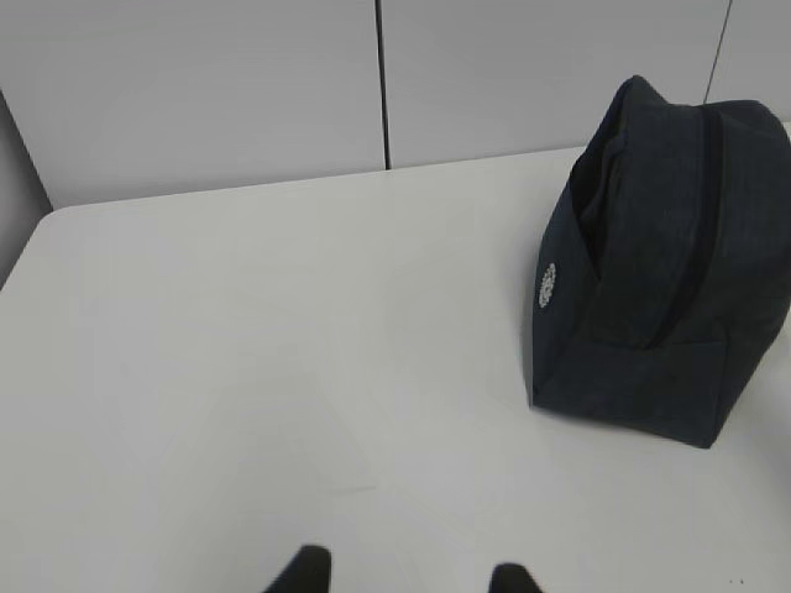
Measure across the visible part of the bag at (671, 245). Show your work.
Real span: about 21.2 cm
Edge pixels: (627, 426), (706, 105)
Apparent span = sqrt((706 - 627)^2 + (426 - 105)^2) = 331 px
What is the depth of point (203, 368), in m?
0.479
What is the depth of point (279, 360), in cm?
48.4
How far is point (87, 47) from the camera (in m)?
0.580
